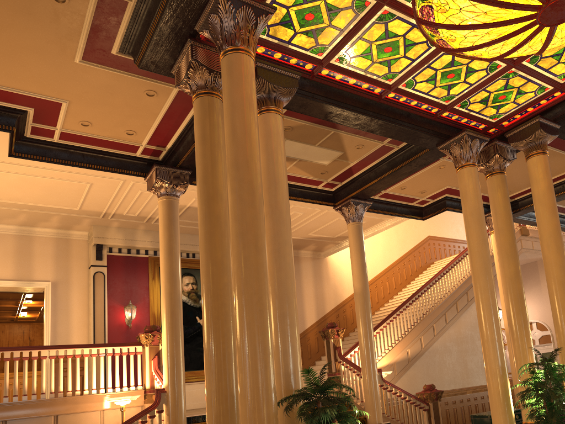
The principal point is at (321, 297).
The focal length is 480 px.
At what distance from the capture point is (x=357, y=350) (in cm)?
1187

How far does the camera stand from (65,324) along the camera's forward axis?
11798mm

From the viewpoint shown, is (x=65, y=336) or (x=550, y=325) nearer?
(x=65, y=336)

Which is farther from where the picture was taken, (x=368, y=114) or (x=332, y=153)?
(x=332, y=153)

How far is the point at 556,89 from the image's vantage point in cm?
768

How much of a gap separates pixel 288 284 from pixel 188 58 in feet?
9.28

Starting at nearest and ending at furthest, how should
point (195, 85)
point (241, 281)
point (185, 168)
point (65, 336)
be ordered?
point (241, 281) → point (195, 85) → point (185, 168) → point (65, 336)

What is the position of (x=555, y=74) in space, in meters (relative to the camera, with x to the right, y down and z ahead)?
(3.54, -3.40, 7.32)

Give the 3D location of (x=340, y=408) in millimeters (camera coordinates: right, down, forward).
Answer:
(237, 1200, 5177)

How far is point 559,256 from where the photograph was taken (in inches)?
307

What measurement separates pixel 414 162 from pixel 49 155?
20.9 ft

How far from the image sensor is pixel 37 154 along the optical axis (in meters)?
7.77

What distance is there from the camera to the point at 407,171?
9613 millimetres

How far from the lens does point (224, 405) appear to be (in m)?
4.98

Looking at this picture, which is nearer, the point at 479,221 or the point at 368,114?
the point at 368,114

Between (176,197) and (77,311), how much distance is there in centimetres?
534

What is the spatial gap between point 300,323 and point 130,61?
10.4m

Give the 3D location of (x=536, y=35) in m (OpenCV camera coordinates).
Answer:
(2.44, -3.01, 5.51)

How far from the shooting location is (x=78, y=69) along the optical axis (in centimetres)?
621

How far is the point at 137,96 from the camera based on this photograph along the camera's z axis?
6.87 metres

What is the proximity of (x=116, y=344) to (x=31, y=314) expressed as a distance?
25.6 ft

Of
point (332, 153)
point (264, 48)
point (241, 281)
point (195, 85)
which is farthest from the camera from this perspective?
point (332, 153)

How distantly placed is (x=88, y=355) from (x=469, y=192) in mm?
7185
